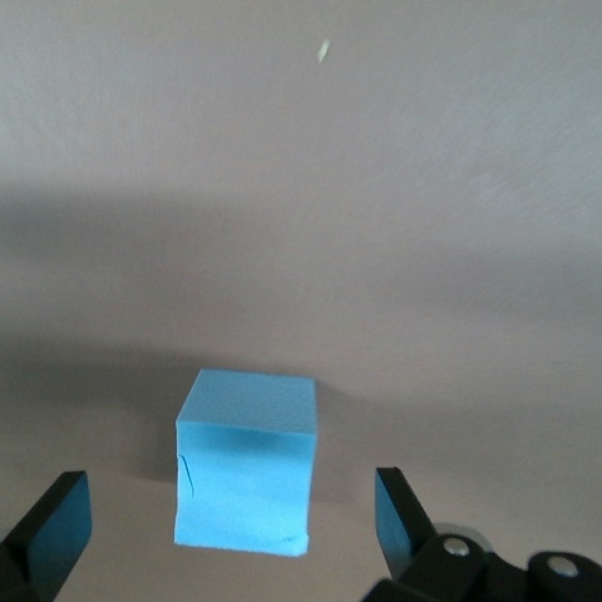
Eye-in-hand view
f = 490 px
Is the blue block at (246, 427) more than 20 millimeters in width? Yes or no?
yes
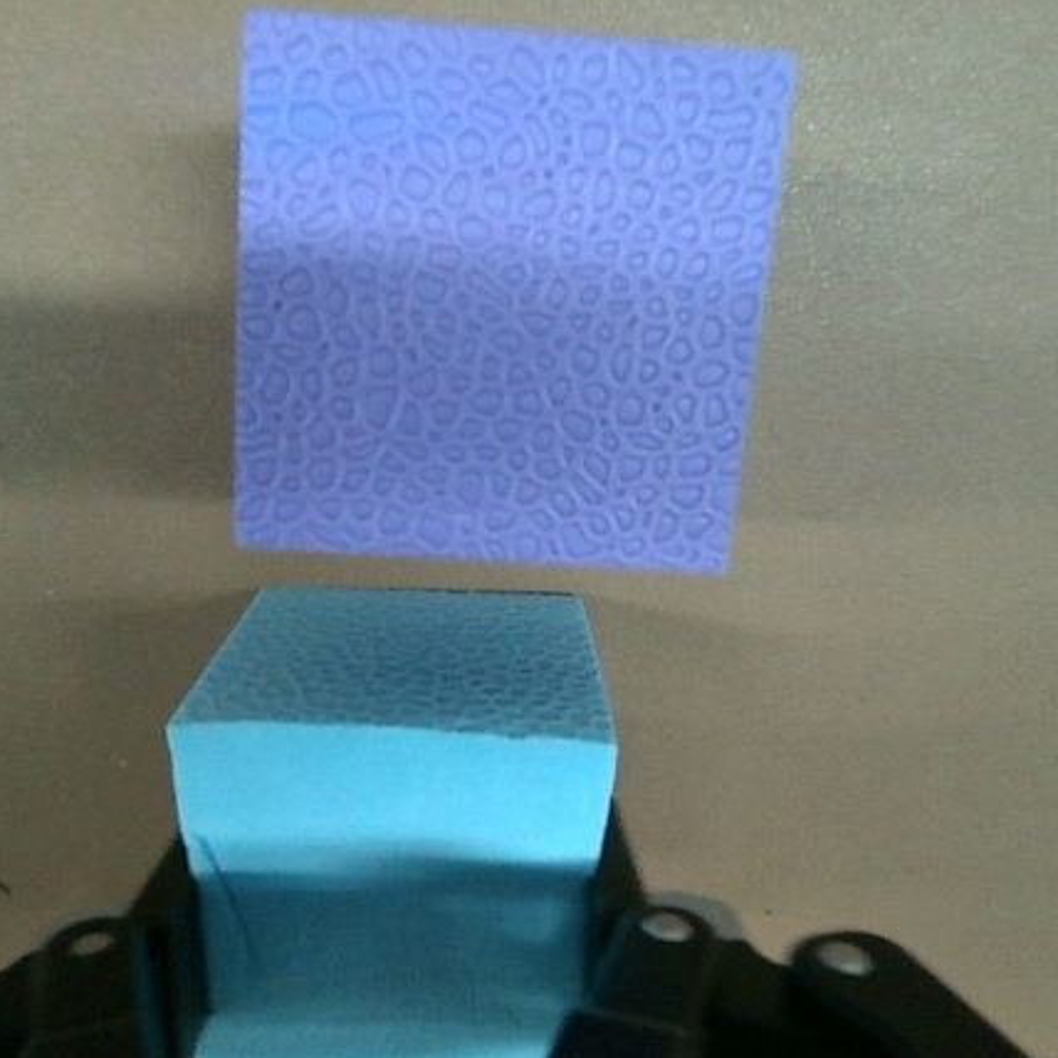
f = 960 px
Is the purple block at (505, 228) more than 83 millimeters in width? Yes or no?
no
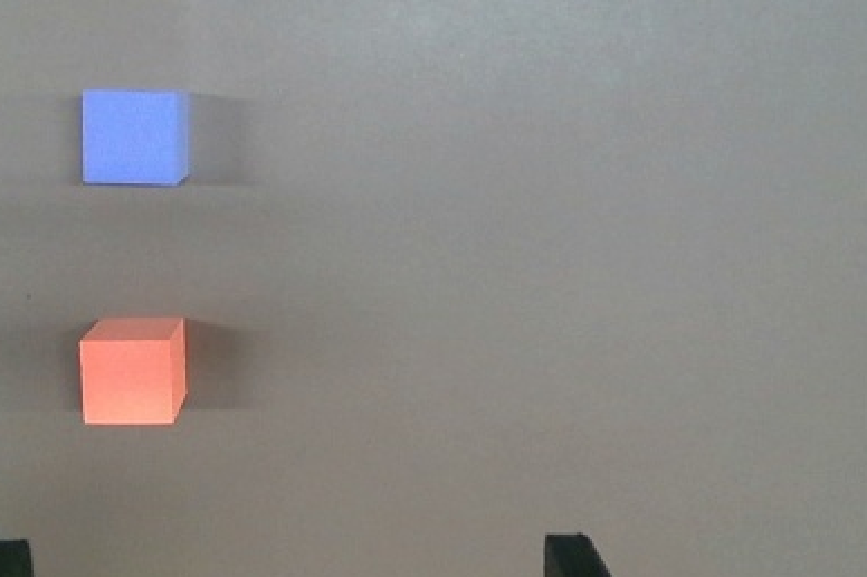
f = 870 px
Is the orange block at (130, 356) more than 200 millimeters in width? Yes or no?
no
